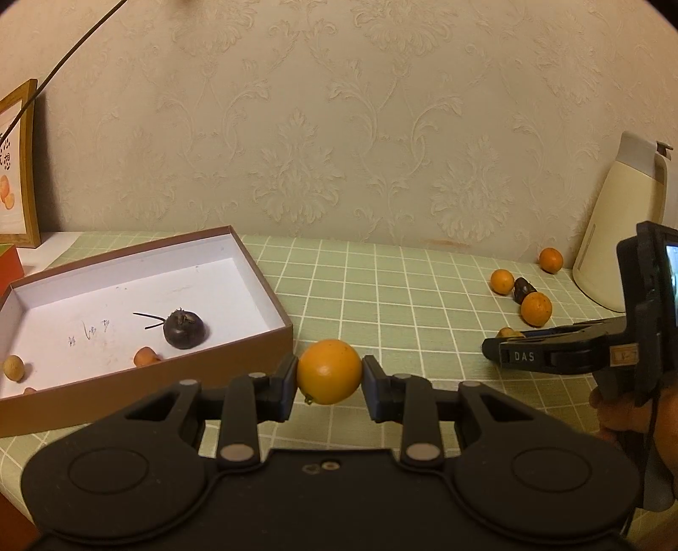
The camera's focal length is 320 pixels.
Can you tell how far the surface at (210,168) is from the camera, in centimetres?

43.0 centimetres

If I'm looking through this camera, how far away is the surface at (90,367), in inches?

8.8 inches

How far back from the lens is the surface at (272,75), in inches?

13.9 inches

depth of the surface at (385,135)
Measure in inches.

15.4 inches

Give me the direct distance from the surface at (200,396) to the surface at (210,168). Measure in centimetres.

42.7 centimetres

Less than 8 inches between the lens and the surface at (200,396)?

yep

